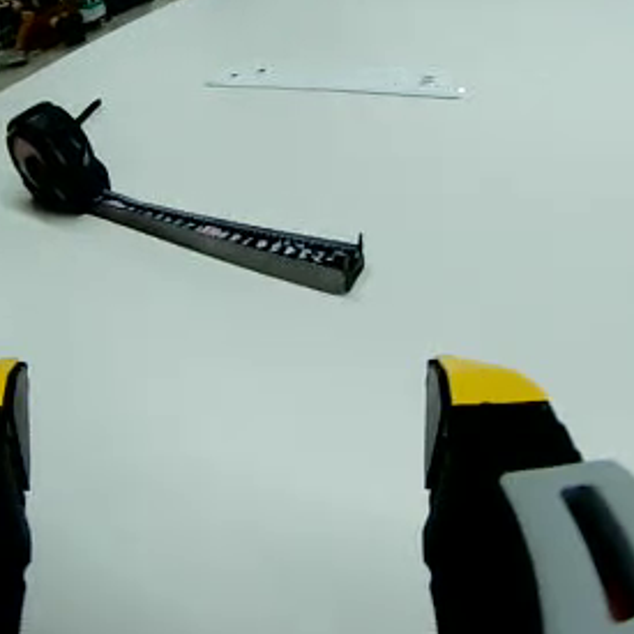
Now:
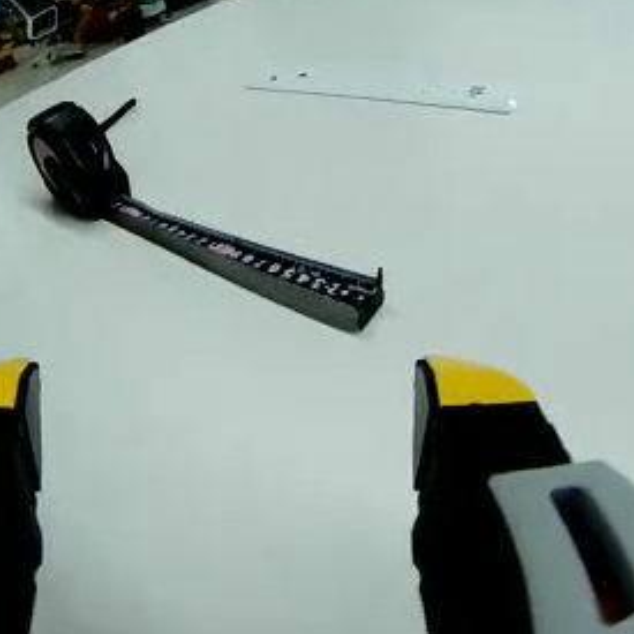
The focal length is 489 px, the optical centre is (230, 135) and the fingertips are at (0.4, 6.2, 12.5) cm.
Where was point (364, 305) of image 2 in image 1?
[349, 268]
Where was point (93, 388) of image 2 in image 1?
[84, 382]
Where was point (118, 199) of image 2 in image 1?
[100, 193]
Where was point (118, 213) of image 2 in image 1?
[102, 206]
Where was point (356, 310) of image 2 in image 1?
[342, 273]
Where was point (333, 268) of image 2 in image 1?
[316, 239]
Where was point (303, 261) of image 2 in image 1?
[288, 235]
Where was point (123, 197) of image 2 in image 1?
[104, 191]
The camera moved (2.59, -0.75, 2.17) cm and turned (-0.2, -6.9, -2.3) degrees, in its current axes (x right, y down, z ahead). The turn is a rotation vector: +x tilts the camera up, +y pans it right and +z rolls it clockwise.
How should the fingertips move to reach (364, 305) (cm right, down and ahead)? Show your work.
In image 1: (349, 268)
Lens distortion: too large to triangulate
Estimated depth ≈ 21.9 cm
Right of the camera ≈ 6.5 cm
Down from the camera ≈ 8.2 cm
From the fingertips = (right, down, depth) − fingertips = (6.5, 8.2, 21.9) − (0.4, 6.2, 12.5) = (6.1, 2.0, 9.4) cm
Between the fingers? no
